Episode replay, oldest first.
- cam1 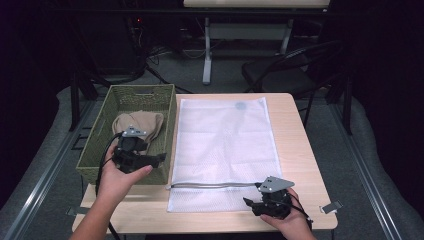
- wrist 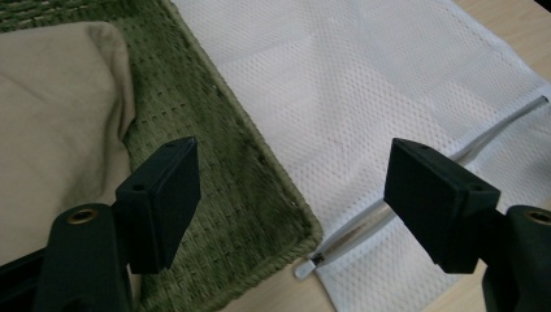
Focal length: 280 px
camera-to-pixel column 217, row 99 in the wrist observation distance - 189 mm
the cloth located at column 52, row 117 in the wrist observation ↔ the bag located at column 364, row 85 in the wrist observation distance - 305 mm
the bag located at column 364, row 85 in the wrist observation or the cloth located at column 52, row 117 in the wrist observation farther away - the bag
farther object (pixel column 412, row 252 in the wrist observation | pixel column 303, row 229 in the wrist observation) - pixel column 412, row 252 in the wrist observation
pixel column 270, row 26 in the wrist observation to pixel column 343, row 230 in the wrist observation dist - 264 mm
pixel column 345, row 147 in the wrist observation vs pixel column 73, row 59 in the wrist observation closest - pixel column 73, row 59 in the wrist observation
